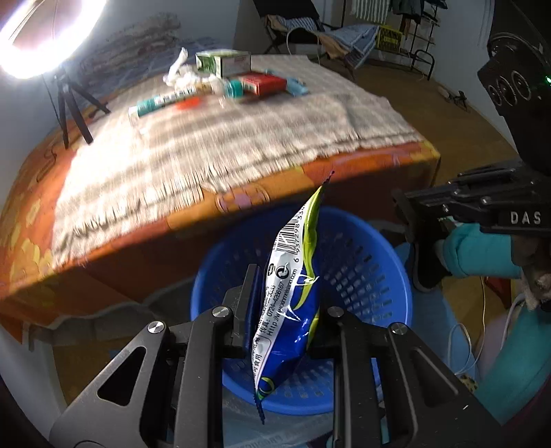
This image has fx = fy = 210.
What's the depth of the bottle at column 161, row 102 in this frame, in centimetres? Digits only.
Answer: 24.4
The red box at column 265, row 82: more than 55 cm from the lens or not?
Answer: Nope.
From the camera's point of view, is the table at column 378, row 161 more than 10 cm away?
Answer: Yep.
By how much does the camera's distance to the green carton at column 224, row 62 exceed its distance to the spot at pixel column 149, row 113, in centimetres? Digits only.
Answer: 3.8
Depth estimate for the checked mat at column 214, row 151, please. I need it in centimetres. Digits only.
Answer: 25.3
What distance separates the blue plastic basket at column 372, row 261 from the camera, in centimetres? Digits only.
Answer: 26.7
